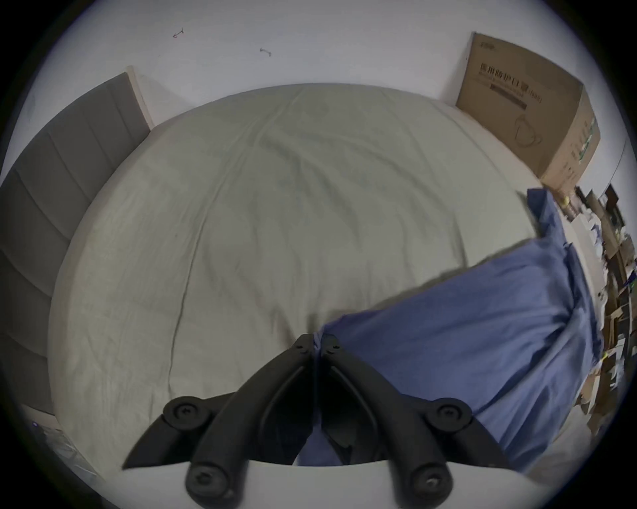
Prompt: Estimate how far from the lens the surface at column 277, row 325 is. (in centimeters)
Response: 13 cm

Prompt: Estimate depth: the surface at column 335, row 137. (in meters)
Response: 0.26 m

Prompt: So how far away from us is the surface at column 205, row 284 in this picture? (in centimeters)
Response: 14 cm

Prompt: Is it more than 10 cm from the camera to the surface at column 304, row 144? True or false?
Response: true

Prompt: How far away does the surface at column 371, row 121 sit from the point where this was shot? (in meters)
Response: 0.30 m

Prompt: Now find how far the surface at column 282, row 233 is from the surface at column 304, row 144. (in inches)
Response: 6 in

